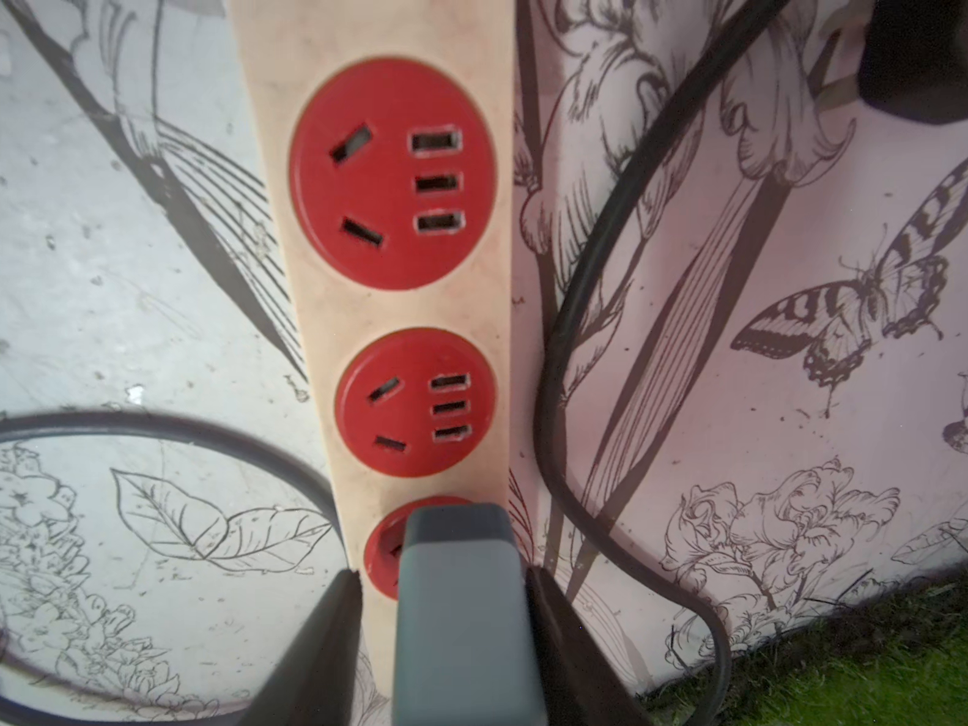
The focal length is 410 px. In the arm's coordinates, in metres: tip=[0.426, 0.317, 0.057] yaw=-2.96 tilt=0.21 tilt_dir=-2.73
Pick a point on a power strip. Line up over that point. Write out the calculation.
Power strip: at (380, 85)
Where the gripper would land: (414, 461)
Error right in the image ≈ -0.009 m
Error up in the image ≈ 0.096 m
Image right, in the arm's axes = (cos(yaw), sin(yaw)) = (cos(-2.96), sin(-2.96)) = (-0.984, -0.181)
Image up, in the arm's axes = (-sin(yaw), cos(yaw)) = (0.181, -0.984)
Move = error right × image right + error up × image up = -0.009 × (-0.984, -0.181) + 0.096 × (0.181, -0.984) = (0.026, -0.093) m
Target = tip + move = (0.426, 0.317) + (0.026, -0.093) = (0.452, 0.224) m
Distance to move = √(0.026² + (-0.093)²) = 0.097 m
Lined up before moving (within 0.02 m)? 0.097 ≥ 0.02, so no
